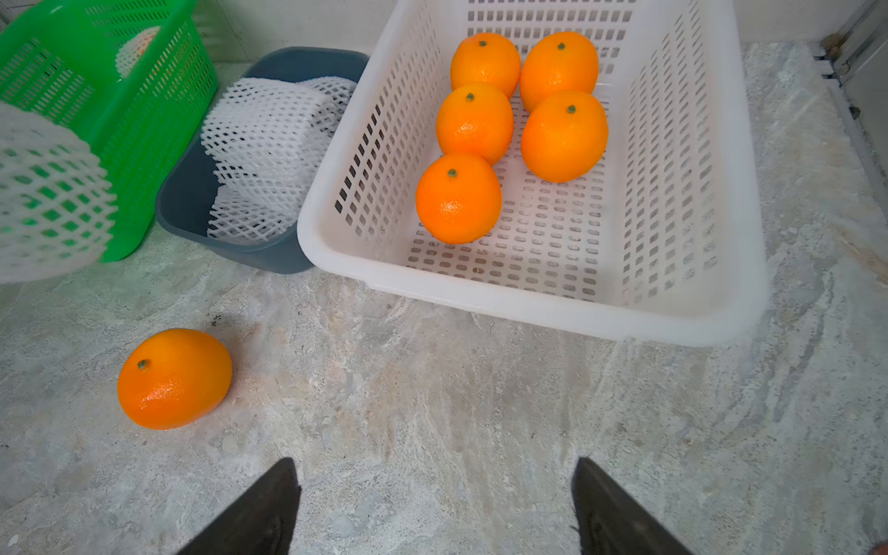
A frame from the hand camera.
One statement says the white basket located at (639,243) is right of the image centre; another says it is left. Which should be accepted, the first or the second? The first.
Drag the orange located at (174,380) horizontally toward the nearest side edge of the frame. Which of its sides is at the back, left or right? Right.
